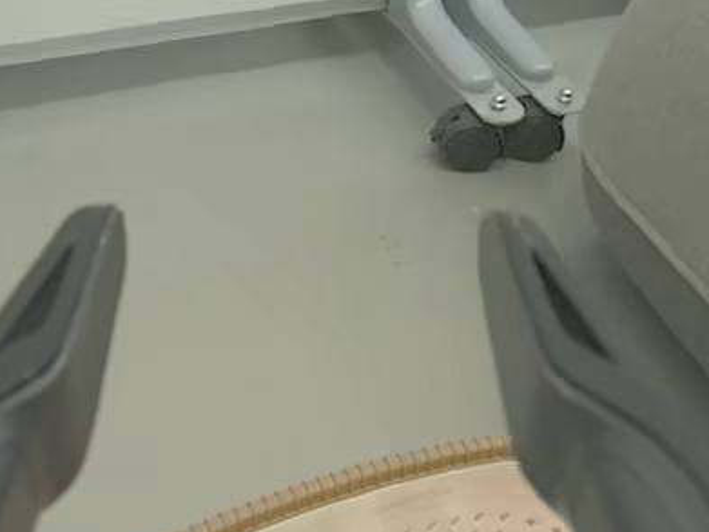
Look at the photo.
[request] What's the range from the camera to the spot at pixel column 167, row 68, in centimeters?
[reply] The camera is 84.1 centimeters from the spot at pixel column 167, row 68.
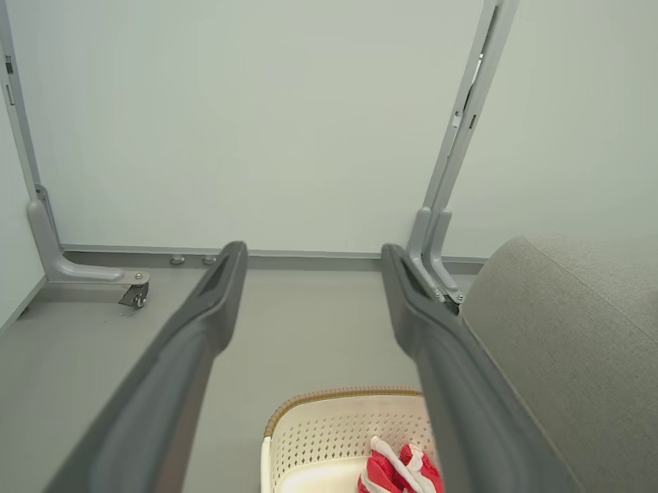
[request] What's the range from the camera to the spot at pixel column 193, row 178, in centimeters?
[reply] The camera is 77.0 centimeters from the spot at pixel column 193, row 178.
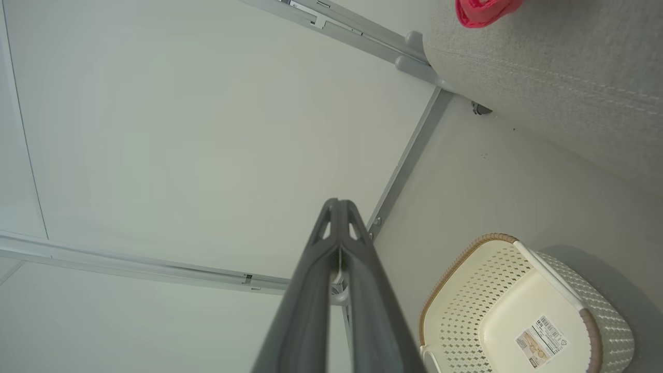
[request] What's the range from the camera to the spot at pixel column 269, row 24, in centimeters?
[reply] The camera is 66.5 centimeters from the spot at pixel column 269, row 24.
